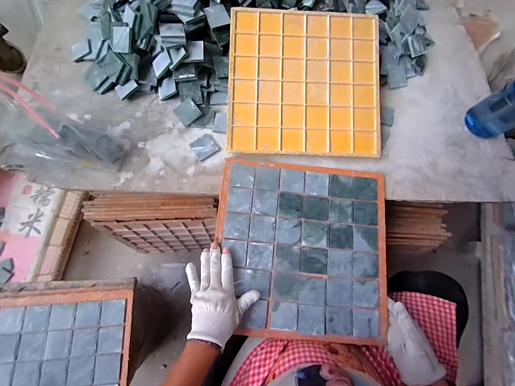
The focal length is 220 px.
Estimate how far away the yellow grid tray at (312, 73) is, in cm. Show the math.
Opposite edges: (228, 83), (379, 83)
True size: about 31.9 cm
Size in pixels = 379 - 228 = 151 px
Depth = focal length * true size / size in pixels = 220 * 31.9 / 151 = 46.5 cm
